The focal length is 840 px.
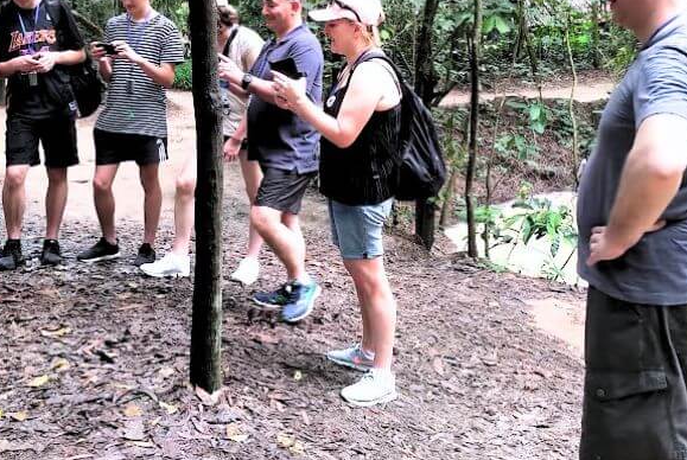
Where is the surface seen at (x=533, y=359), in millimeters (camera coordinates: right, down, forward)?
(1107, 755, 5120)

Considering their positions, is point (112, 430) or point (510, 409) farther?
point (510, 409)

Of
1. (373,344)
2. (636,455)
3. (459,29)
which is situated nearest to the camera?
(636,455)

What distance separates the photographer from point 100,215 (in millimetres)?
5411

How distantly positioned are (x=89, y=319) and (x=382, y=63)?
81.4 inches

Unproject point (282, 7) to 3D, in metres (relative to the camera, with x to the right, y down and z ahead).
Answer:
(-0.33, -1.22, 4.52)

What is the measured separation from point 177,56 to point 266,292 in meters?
1.62

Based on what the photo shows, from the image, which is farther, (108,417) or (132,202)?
(132,202)

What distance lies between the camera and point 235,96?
5.54 m

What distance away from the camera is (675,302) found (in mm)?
2304

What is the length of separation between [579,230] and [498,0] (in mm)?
4779

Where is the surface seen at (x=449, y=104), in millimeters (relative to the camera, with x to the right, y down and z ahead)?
(1926, -2308, 15470)

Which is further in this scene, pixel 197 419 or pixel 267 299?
pixel 267 299

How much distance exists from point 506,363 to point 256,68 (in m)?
2.22

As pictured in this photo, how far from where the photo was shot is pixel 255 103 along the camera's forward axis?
15.5 feet

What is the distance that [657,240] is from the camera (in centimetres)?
229

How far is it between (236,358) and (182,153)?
7270mm

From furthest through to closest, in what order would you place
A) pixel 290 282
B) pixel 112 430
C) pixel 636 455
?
pixel 290 282
pixel 112 430
pixel 636 455

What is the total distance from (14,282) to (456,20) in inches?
167

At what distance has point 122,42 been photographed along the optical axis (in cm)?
507

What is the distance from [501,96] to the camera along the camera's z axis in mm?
15829

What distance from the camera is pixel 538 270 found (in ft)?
34.6

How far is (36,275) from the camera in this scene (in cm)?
505
